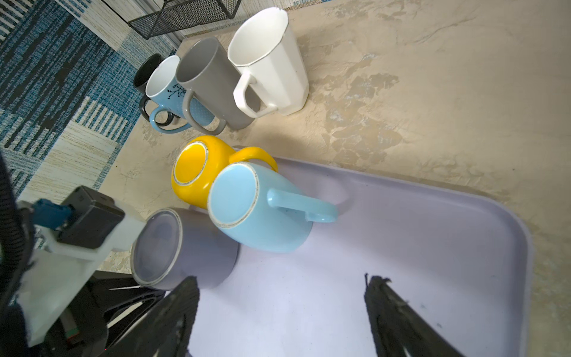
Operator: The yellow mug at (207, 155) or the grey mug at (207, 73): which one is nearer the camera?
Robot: the yellow mug
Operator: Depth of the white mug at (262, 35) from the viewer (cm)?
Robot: 27.0 cm
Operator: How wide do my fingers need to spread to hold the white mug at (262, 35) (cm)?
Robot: 7.8 cm
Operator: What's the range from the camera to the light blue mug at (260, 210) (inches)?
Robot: 6.5 in
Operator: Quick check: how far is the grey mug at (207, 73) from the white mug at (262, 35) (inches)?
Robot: 3.5 in
